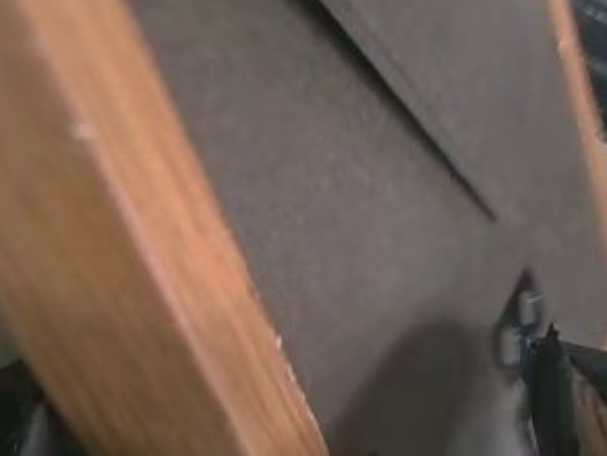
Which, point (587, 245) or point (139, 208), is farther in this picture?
point (587, 245)

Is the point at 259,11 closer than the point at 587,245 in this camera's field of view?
Yes

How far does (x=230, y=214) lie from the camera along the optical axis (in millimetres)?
77

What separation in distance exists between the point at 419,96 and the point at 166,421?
0.06 m

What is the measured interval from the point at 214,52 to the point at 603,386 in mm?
50

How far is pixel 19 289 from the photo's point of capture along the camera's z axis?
0.07 m

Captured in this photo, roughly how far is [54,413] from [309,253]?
0.03 meters

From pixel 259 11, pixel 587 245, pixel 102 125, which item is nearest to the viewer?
pixel 102 125

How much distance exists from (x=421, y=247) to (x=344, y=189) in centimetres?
1.9

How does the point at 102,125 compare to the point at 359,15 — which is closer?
the point at 102,125

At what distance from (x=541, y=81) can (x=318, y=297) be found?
0.09 meters

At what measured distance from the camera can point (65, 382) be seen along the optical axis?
0.244ft

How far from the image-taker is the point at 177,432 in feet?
0.23

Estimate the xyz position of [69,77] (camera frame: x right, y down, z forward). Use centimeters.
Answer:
(-1.7, -1.1, 6.1)

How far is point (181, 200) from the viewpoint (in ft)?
0.22

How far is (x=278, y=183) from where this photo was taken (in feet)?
0.28

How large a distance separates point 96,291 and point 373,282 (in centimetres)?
4.1

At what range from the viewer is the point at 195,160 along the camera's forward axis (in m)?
0.07

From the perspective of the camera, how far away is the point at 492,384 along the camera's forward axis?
0.393 ft

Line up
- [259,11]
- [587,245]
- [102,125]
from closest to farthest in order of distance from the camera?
[102,125] → [259,11] → [587,245]

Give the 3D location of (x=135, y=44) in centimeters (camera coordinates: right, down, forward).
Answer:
(-1.3, -1.5, 6.6)

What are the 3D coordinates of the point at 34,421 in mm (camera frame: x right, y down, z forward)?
(-25, 18, 73)

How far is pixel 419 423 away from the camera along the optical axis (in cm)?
10.1
